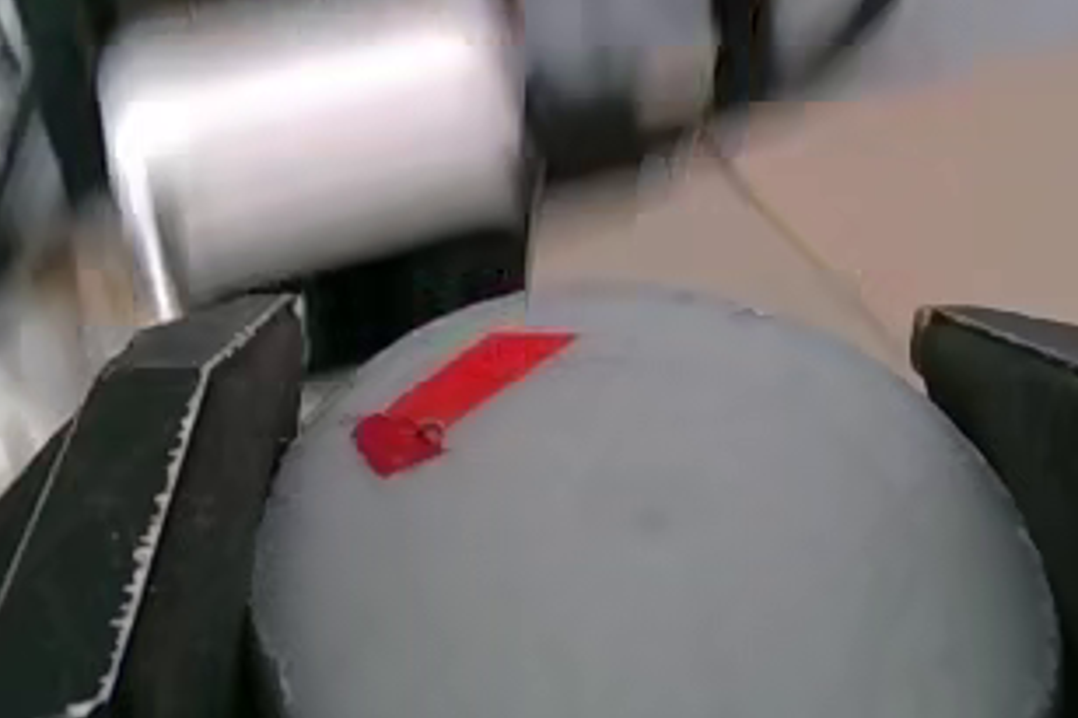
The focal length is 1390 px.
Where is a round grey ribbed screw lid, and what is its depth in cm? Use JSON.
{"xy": [677, 667], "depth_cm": 7.4}
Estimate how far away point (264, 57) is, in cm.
14.6
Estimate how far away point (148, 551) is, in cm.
6.6
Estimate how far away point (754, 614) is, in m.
0.077
